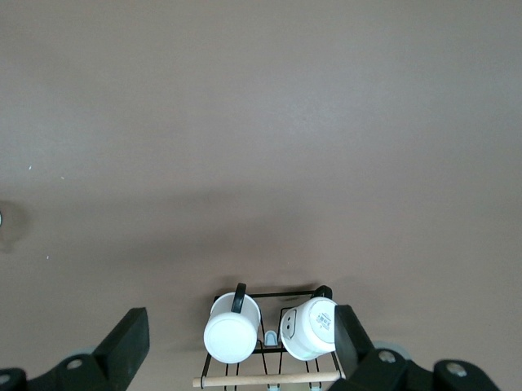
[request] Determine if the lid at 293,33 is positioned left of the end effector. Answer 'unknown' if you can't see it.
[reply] unknown
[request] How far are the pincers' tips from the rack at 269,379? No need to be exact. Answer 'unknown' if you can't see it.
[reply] roughly 40 cm
